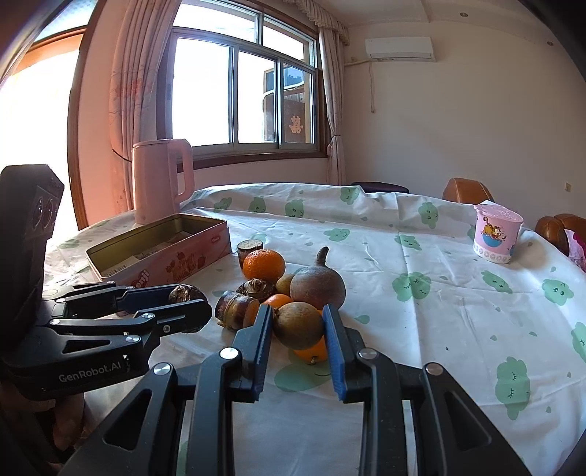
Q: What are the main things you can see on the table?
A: Fruit, a pink pitcher, a box-like tray, a pink cup, a tripod
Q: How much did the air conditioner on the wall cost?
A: I can't tell what the air conditioner cost from a photo.
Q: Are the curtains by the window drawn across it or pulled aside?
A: The curtains are pulled aside, leaving the window uncovered.
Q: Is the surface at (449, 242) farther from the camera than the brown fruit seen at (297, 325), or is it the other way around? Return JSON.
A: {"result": "surface at (449, 242)"}
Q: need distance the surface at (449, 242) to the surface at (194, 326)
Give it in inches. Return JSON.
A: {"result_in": 16.6}
